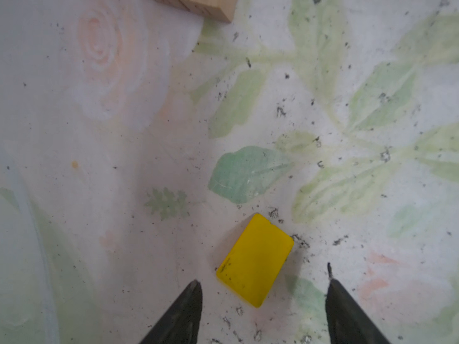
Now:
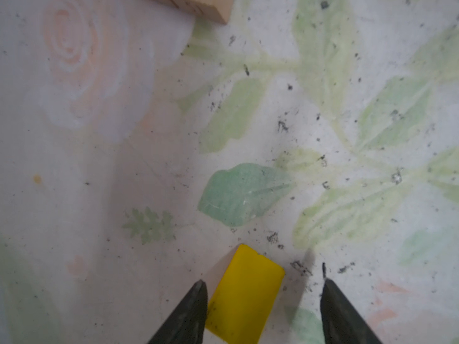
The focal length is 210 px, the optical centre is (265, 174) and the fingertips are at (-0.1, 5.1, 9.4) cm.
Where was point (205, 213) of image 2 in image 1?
[214, 192]
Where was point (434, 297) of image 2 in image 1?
[423, 268]
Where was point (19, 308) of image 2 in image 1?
[61, 276]
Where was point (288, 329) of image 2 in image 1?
[289, 297]
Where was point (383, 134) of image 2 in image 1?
[372, 116]
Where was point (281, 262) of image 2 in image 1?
[285, 232]
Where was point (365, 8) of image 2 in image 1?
[354, 1]
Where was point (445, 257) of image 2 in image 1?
[432, 230]
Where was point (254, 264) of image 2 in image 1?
[266, 230]
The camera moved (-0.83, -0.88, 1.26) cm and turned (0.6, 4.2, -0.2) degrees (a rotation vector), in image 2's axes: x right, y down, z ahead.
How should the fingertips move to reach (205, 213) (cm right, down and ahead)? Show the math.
Same point in image 1: (214, 192)
Lens distortion: small
Corrected for the turn = (214, 192) rotated by (-0.6, -4.2, 0.2) degrees = (197, 194)
Disparity in y = 194 - 213 = -19 px
Pixels from centre = 194 - 174 = 20 px
Depth = (focal length * move down - pixels from centre * move ahead) / disparity = (210 * (-0.88) - 20 * 1.26) / (-19) = (-184.8 - 25.2) / (-19) = -210 / (-19) = 11.1 cm
Right of the camera ~ -3.2 cm
Down from the camera ~ 1.9 cm
From the fingertips = (right, down, depth) - fingertips = (-3.2, 1.9, 11.1) - (-0.1, 5.1, 9.4) = (-3.1, -3.2, 1.7) cm
Would the fingertips close on that exact spot? no
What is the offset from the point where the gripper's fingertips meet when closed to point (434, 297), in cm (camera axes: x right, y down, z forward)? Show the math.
Same point in image 1: (423, 268)
Lens distortion: small
Corrected for the turn = (423, 268) rotated by (-0.6, -4.2, 0.2) degrees = (400, 266)
Disparity in x = 400 - 434 = -34 px
Pixels from centre = 400 - 265 = 135 px
Depth = (focal length * move right - pixels from centre * move ahead) / disparity = (210 * (-0.83) - 135 * 1.26) / (-34) = (-174.3 - 170.1) / (-34) = -344.4 / (-34) = 10.1 cm
Right of the camera ~ 8.2 cm
Down from the camera ~ 5.5 cm
From the fingertips = (right, down, depth) - fingertips = (8.2, 5.5, 10.1) - (-0.1, 5.1, 9.4) = (8.3, 0.4, 0.7) cm
Would the fingertips close on that exact spot? no
